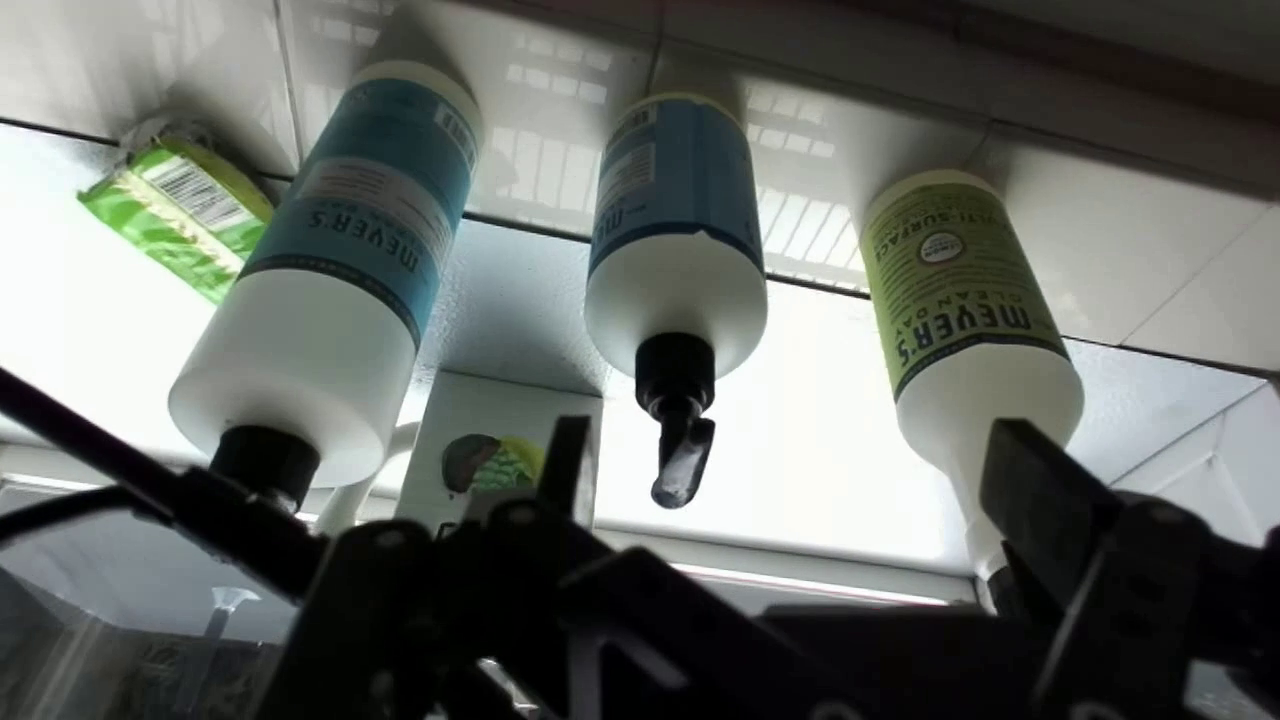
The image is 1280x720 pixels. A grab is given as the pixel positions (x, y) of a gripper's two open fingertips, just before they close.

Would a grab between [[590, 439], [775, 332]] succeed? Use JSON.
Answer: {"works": true}

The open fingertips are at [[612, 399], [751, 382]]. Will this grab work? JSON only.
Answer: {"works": true}

